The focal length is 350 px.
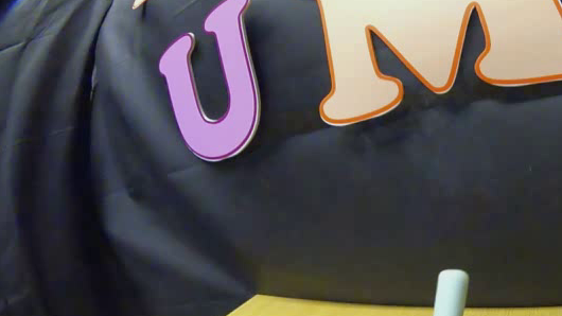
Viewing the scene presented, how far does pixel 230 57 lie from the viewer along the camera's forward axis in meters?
0.564

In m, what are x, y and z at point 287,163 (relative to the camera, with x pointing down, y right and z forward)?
(0.011, 0.011, 0.549)

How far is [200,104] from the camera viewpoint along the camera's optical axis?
597 millimetres

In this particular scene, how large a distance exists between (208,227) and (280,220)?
0.491 ft

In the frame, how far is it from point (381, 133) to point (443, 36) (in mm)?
166

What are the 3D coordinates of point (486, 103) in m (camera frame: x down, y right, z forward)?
(-0.083, 0.229, 0.343)

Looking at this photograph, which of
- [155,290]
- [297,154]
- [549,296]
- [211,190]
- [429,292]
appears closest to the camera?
[549,296]

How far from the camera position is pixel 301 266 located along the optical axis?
1.892 ft

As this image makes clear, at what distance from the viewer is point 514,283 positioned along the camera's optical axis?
342mm

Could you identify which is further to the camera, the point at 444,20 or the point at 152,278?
the point at 152,278

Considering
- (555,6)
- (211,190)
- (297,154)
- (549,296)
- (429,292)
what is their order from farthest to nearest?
(211,190), (297,154), (429,292), (549,296), (555,6)

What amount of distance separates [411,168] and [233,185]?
31.0cm

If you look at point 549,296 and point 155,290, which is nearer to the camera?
point 549,296

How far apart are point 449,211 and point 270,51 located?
39.4 cm

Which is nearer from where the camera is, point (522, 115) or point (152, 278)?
point (522, 115)

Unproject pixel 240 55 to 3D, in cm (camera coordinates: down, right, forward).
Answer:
(-19.3, -8.5, 55.5)

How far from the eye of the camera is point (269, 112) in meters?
0.551

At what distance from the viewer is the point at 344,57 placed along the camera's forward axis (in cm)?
45.6

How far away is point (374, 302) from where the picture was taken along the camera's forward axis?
1.662 feet

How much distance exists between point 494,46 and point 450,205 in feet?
0.787

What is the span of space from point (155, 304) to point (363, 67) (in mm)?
697

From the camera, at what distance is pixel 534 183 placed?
0.313 metres

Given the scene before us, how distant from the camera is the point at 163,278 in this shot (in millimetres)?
676
